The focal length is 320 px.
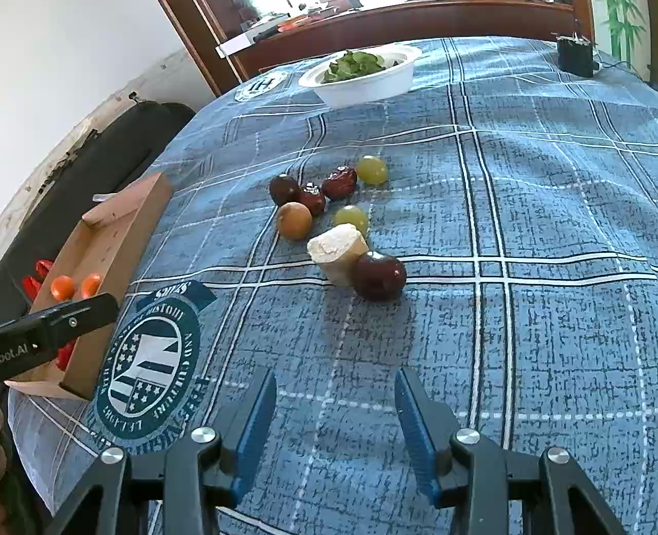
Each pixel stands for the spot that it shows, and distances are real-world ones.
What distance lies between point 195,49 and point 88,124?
23.49 inches

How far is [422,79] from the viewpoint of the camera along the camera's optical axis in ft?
1.176

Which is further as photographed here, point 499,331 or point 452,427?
point 499,331

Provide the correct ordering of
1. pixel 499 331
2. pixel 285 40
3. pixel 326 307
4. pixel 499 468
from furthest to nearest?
pixel 285 40, pixel 326 307, pixel 499 331, pixel 499 468

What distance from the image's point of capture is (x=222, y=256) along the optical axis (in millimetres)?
246

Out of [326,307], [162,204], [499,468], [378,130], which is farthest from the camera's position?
[162,204]

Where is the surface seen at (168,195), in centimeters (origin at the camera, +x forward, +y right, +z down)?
(37.8, -21.3, -9.9)

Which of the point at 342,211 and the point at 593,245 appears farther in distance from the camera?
the point at 342,211

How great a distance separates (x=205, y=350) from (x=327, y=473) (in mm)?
115

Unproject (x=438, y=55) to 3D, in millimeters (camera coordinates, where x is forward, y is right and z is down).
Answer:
(407, 173, -347)

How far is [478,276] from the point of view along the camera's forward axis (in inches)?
6.14

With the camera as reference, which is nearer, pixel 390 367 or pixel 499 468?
pixel 499 468

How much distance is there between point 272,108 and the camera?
0.414 m

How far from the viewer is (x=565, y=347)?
113 mm

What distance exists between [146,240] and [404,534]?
1.204 ft

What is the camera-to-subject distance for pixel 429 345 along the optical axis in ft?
0.467

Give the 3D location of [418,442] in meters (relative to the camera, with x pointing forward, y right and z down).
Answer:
(0.077, 0.025, 0.049)

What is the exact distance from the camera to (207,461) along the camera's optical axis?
65 millimetres

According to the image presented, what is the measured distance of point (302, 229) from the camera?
0.709 ft

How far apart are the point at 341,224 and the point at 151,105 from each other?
1.369 meters

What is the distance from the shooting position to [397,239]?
0.635 feet

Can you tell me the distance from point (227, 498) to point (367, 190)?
21.7 cm

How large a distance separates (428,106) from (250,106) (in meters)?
0.367
